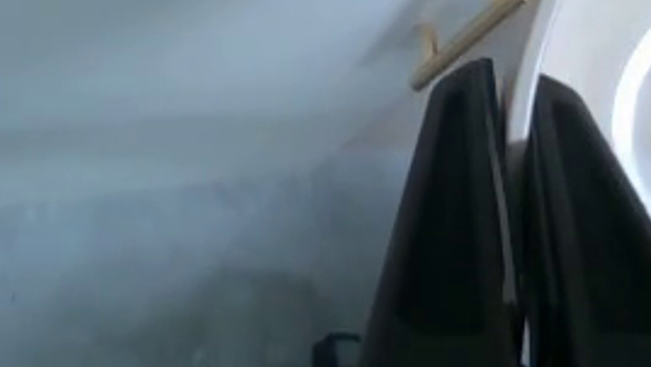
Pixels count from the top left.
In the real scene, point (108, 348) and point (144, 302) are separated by 5.8 centimeters, point to point.
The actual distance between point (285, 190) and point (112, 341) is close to 23.9 centimeters.
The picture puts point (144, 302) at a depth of 88.7 centimeters.
